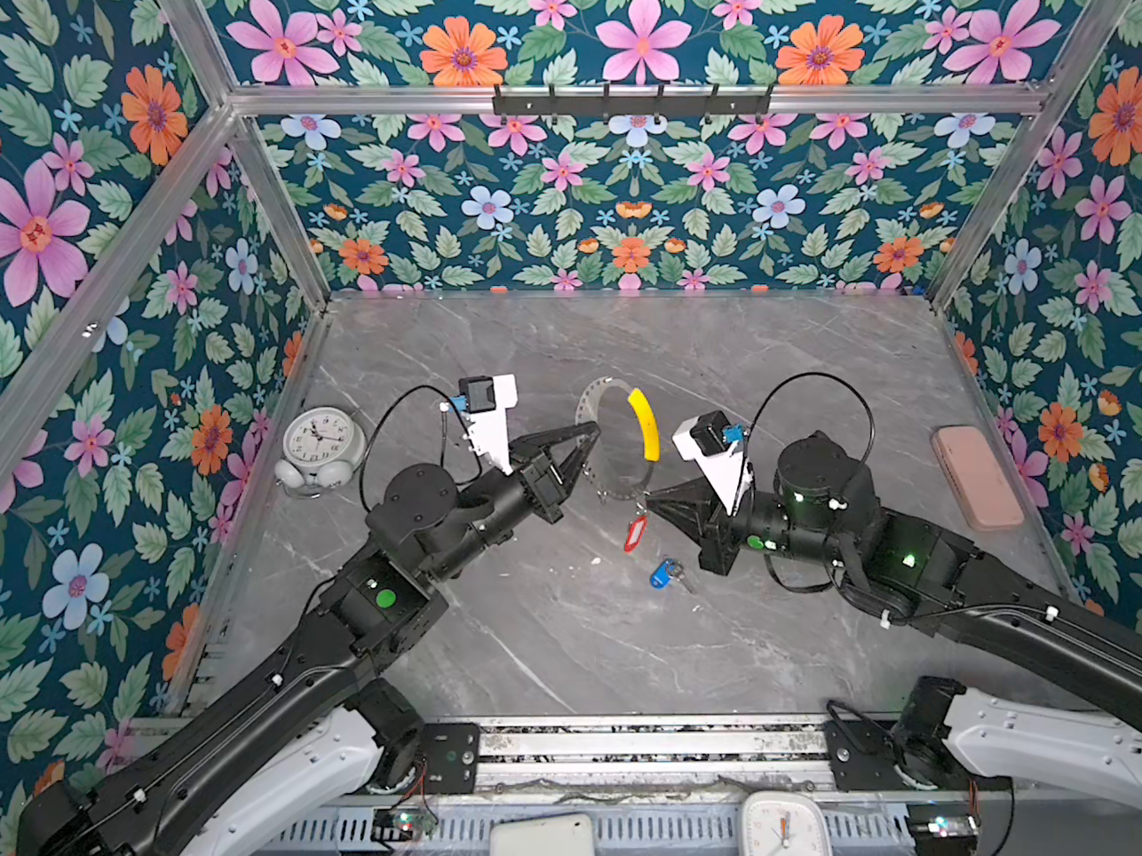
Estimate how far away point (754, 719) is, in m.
0.786
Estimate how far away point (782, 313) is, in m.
1.210
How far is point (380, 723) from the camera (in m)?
0.645
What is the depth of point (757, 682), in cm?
81.2
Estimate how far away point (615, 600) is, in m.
0.876
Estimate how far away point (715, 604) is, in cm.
87.3
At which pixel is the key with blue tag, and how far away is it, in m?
(661, 574), 0.895 m
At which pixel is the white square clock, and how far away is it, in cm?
(798, 818), 69.3 cm
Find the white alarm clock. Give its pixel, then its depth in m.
(323, 447), 0.973 m
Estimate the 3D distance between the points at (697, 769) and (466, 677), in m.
0.298
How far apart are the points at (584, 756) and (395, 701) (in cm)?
24.3
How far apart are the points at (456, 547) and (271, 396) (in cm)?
71.3
